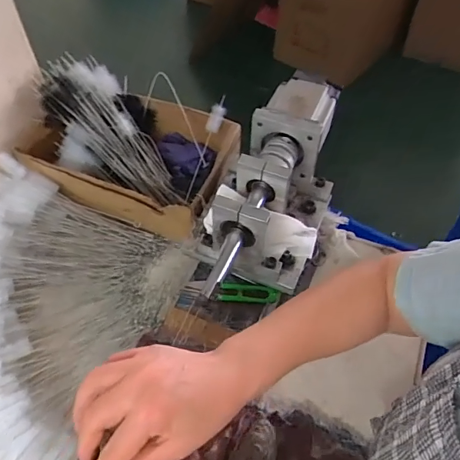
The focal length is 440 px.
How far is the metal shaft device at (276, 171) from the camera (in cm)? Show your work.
Endpoints: (312, 76), (244, 280)
True span ≈ 26.0 cm
Span in the image = sqrt((312 - 244)^2 + (280 - 76)^2) = 215 px
Distance from the camera = focal length * true span / span in the image = 440 * 26.0 / 215 = 53.2 cm
